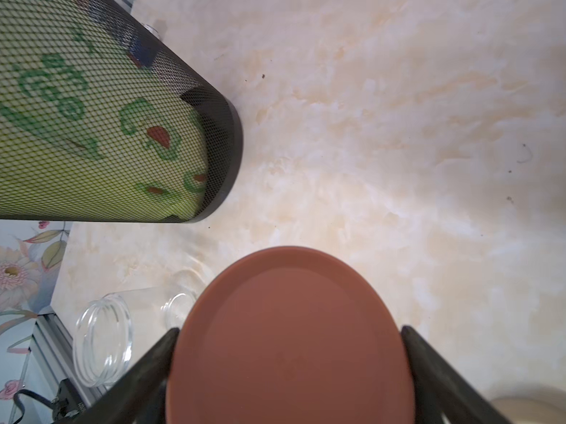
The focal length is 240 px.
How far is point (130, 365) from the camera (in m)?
0.369
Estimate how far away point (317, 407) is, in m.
0.075
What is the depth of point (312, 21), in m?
0.287
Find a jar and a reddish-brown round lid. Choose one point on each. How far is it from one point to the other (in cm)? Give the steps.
Jar: at (122, 323), depth ~ 23.9 cm
Reddish-brown round lid: at (290, 358), depth ~ 8.0 cm
Gap in the image plane ~ 17.6 cm
Depth gap = 23.9 - 8.0 = 15.9 cm
Distance = sqrt(gap in the image plane**2 + depth gap**2) = sqrt(17.6**2 + 15.9**2) = 23.7 cm
